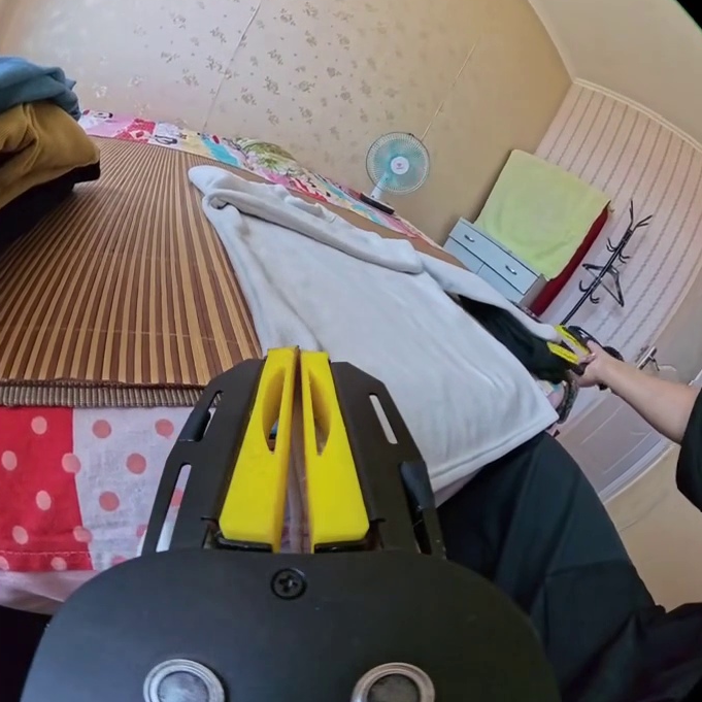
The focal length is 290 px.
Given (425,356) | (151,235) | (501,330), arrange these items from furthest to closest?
(501,330) > (425,356) > (151,235)

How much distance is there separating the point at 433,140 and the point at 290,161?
4.409 feet

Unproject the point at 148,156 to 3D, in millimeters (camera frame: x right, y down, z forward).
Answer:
(-508, -527, 541)

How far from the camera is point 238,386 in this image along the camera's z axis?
0.313ft

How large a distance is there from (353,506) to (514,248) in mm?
2944

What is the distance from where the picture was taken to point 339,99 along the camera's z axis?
146.8 centimetres

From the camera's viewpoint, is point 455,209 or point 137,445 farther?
point 455,209

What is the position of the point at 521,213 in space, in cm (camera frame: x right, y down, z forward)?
(162.1, -124.9, 232.6)

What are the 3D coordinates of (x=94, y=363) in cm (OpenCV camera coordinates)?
(-15.4, 0.7, 13.1)

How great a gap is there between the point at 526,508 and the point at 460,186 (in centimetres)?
277.0

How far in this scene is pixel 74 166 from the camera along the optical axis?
184 mm

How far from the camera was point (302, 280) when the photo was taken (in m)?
0.365

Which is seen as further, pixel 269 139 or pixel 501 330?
pixel 269 139

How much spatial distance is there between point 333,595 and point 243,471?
0.040 m

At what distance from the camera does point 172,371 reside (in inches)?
6.42

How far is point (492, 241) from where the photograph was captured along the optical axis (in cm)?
241.5

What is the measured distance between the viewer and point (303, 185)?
1.216 metres

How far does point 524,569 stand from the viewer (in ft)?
1.022

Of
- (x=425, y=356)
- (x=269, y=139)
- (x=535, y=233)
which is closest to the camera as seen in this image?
(x=425, y=356)

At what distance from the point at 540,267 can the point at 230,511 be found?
288.3 centimetres

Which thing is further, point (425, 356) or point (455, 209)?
point (455, 209)

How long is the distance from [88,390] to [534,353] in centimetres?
86.1

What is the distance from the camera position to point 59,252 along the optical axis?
17.3 cm
